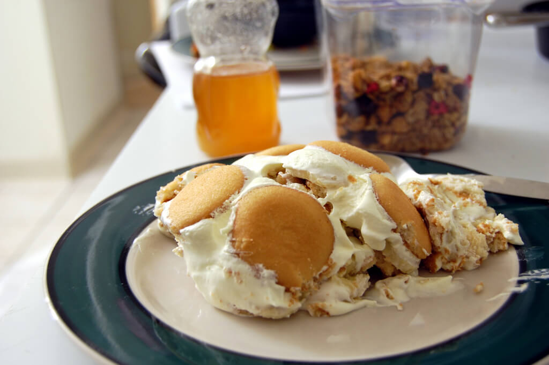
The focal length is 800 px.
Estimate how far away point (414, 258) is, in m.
0.365
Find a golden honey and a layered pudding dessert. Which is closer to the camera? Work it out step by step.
Golden honey: pixel (236, 107), depth ~ 52.1 cm
Layered pudding dessert: pixel (324, 231), depth ~ 35.4 cm
Compare the depths: 35.4 < 52.1
Answer: layered pudding dessert
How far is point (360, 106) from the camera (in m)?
0.519
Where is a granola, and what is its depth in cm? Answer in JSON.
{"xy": [398, 104], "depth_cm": 51.0}
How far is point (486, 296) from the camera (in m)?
0.351
